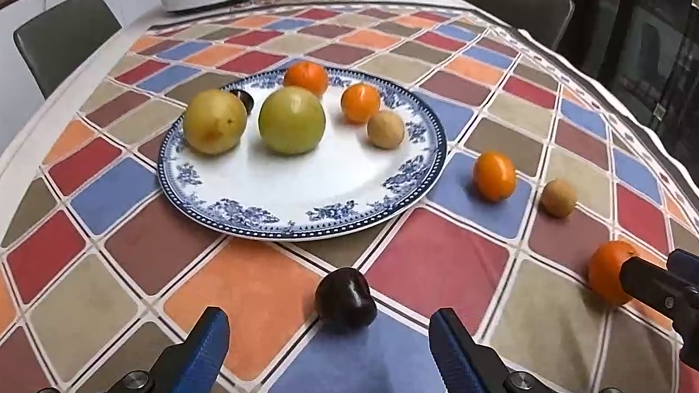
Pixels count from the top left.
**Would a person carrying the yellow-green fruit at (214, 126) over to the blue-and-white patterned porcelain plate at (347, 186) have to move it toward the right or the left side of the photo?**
right

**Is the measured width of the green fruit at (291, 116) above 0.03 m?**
yes

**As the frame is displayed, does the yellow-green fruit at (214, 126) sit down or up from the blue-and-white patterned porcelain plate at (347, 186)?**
up

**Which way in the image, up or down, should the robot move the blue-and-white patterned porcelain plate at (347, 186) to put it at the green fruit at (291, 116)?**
up

